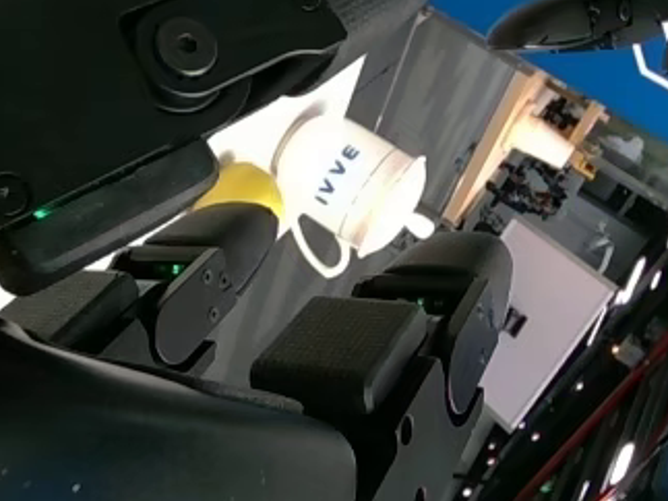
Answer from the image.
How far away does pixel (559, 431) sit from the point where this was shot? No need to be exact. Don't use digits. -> four hundred seventy-five centimetres
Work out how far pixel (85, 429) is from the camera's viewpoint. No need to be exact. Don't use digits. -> six centimetres
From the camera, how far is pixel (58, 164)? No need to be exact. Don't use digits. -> eight centimetres
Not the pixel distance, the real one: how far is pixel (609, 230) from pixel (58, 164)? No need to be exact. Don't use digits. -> four hundred ninety-seven centimetres
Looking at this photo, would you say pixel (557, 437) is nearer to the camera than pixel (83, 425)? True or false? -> false
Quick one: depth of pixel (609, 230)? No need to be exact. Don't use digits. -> four hundred seventy-seven centimetres
